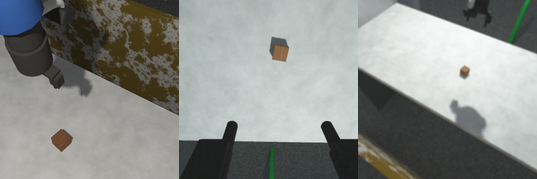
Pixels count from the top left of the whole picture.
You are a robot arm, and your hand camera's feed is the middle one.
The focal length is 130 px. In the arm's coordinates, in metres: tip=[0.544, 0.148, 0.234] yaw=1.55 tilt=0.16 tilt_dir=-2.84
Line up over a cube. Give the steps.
Cube: at (280, 52)
Spot straight below the gripper: (275, 58)
Error right in the image ≈ 0.012 m
Error up in the image ≈ 0.015 m
Image right, in the arm's axes = (cos(yaw), sin(yaw)) = (cos(1.55), sin(1.55)) = (0.021, 1.000)
Image up, in the arm's axes = (-sin(yaw), cos(yaw)) = (-1.000, 0.021)
Move = error right · image right + error up · image up = 0.012 · (0.021, 1.000) + 0.015 · (-1.000, 0.021) = (-0.015, 0.012) m
Target = tip + move = (0.544, 0.148) + (-0.015, 0.012) = (0.529, 0.160) m
Distance to move = √((-0.015)² + 0.012²) = 0.019 m
Lined up before the move (within 0.02 m)? 0.019 < 0.02, so yes
